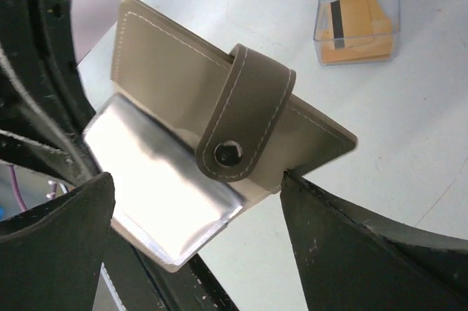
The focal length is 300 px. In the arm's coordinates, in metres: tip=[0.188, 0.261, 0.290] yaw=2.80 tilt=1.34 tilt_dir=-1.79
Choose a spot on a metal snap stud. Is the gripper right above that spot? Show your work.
Metal snap stud: at (228, 149)
Spot straight below the gripper: (210, 186)
Error right in the picture ~ 0.023 m
Error up in the picture ~ 0.005 m
Picture right, in the arm's axes = (cos(yaw), sin(yaw)) = (cos(2.80), sin(2.80)) = (-0.942, 0.335)
Picture up, in the arm's axes = (-sin(yaw), cos(yaw)) = (-0.335, -0.942)
Move = error right * picture right + error up * picture up = 0.023 * (-0.942, 0.335) + 0.005 * (-0.335, -0.942) = (-0.023, 0.003) m
Goal = tip + move = (0.188, 0.261) + (-0.023, 0.003) = (0.165, 0.264) m
Length of the move = sqrt((-0.023)**2 + 0.003**2) = 0.023 m
Lined up (within 0.02 m)? 0.023 >= 0.02, so no
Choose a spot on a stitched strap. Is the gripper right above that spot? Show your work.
Stitched strap: at (261, 80)
Spot straight below the gripper: (210, 186)
Error right in the picture ~ 0.043 m
Error up in the picture ~ 0.024 m
Picture right, in the arm's axes = (cos(yaw), sin(yaw)) = (cos(2.80), sin(2.80)) = (-0.942, 0.335)
Picture up, in the arm's axes = (-sin(yaw), cos(yaw)) = (-0.335, -0.942)
Move = error right * picture right + error up * picture up = 0.043 * (-0.942, 0.335) + 0.024 * (-0.335, -0.942) = (-0.049, -0.008) m
Goal = tip + move = (0.188, 0.261) + (-0.049, -0.008) = (0.139, 0.253) m
Length of the move = sqrt((-0.049)**2 + (-0.008)**2) = 0.050 m
Lined up (within 0.02 m)? 0.050 >= 0.02, so no
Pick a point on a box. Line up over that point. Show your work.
Box: at (356, 29)
Spot straight below the gripper: (210, 186)
Error right in the picture ~ 0.120 m
Error up in the picture ~ 0.274 m
Picture right, in the arm's axes = (cos(yaw), sin(yaw)) = (cos(2.80), sin(2.80)) = (-0.942, 0.335)
Picture up, in the arm's axes = (-sin(yaw), cos(yaw)) = (-0.335, -0.942)
Move = error right * picture right + error up * picture up = 0.120 * (-0.942, 0.335) + 0.274 * (-0.335, -0.942) = (-0.205, -0.218) m
Goal = tip + move = (0.188, 0.261) + (-0.205, -0.218) = (-0.017, 0.043) m
Length of the move = sqrt((-0.205)**2 + (-0.218)**2) = 0.299 m
Lined up before moving (within 0.02 m)? 0.299 >= 0.02, so no
